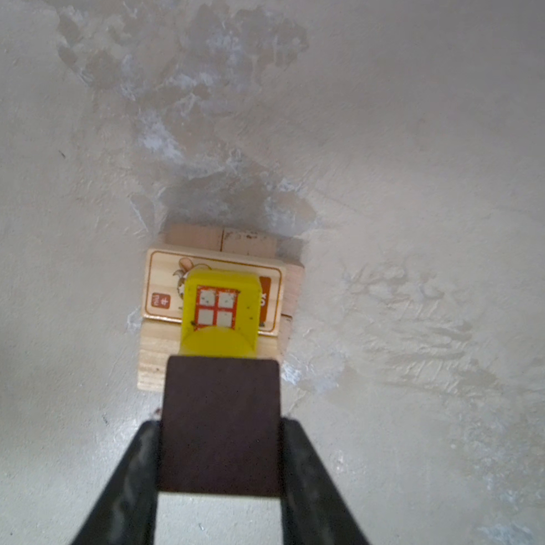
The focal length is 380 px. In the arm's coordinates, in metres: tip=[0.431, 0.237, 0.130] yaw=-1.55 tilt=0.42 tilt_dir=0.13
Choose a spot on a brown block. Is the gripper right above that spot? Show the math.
Brown block: at (220, 425)
Where the gripper would land: (216, 448)
Error right in the picture ~ 0.002 m
Error up in the picture ~ 0.007 m
Picture right, in the arm's axes = (cos(yaw), sin(yaw)) = (cos(-1.55), sin(-1.55)) = (0.021, -1.000)
Picture up, in the arm's axes = (-sin(yaw), cos(yaw)) = (1.000, 0.021)
Move = error right * picture right + error up * picture up = 0.002 * (0.021, -1.000) + 0.007 * (1.000, 0.021) = (0.007, -0.002) m
New position = tip + move = (0.431, 0.237) + (0.007, -0.002) = (0.438, 0.235) m
Length of the move = sqrt(0.007**2 + (-0.002)**2) = 0.007 m
Lined up (within 0.02 m)? 0.007 < 0.02, so yes
